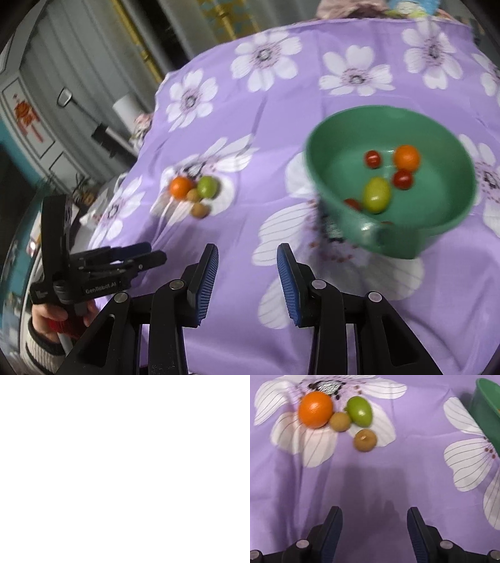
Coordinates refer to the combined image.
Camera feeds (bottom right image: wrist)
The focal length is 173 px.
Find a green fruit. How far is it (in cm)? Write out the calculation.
Position in the image: (359, 411)
Edges: (350, 418), (371, 405)
Span in the image = √((371 - 350)² + (418 - 405)²) = 25 px
Physical span ≈ 3.1 cm
Distance = focal length × physical span / span in the image = 173 × 3.1 / 25 = 21.5 cm
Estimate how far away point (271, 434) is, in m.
0.153
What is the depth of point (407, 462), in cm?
20.9
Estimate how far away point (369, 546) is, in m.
0.146
